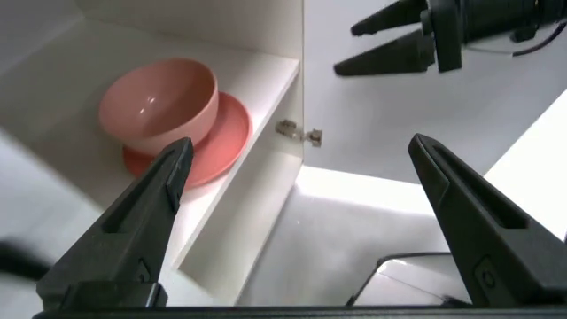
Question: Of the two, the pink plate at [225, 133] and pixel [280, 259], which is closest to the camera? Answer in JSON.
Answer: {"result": "pink plate at [225, 133]"}

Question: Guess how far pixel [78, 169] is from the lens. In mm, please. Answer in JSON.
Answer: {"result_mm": 391}

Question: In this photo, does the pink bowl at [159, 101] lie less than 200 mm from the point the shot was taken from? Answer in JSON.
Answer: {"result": false}

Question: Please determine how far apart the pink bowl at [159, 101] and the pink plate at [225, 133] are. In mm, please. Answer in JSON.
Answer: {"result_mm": 110}

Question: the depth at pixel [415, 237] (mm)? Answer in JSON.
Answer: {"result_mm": 746}

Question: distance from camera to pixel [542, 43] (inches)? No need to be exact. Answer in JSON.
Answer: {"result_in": 16}

